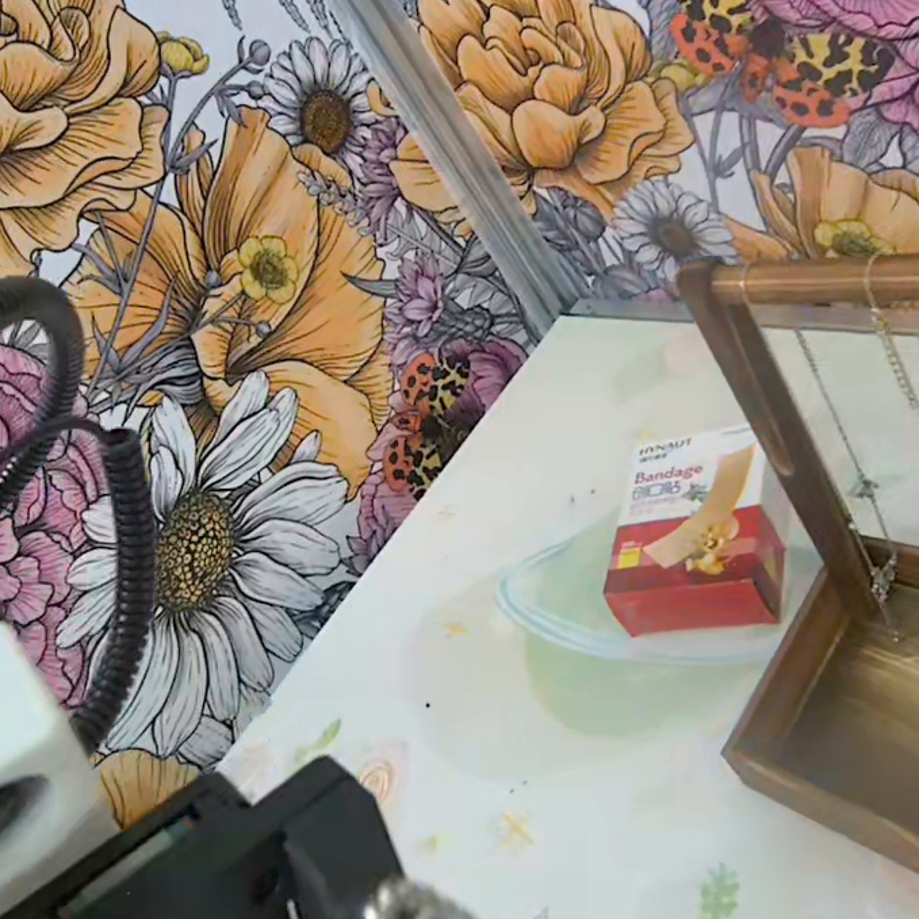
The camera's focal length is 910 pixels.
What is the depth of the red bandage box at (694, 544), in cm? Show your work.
Real span ≈ 12.9 cm
Edges: (684, 437), (702, 627)
Apparent span = √((702 − 684)² + (627 − 437)²) = 191 px
Depth = focal length × real span ÷ apparent span = 910 × 12.9 ÷ 191 = 61.5 cm
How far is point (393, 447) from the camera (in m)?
0.944
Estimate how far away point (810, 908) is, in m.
0.457
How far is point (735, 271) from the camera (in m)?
0.410
